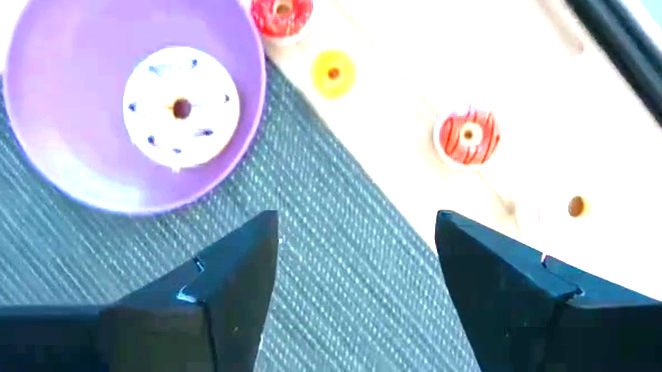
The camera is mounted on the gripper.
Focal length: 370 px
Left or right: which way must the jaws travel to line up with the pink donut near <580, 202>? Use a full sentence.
The pink donut near <580, 202> lies to the gripper's right.
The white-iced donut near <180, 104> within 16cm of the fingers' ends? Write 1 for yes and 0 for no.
0
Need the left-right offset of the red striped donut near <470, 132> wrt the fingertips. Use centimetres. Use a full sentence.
The lateral offset of the red striped donut near <470, 132> from the gripper fingertips is 9cm to the right.
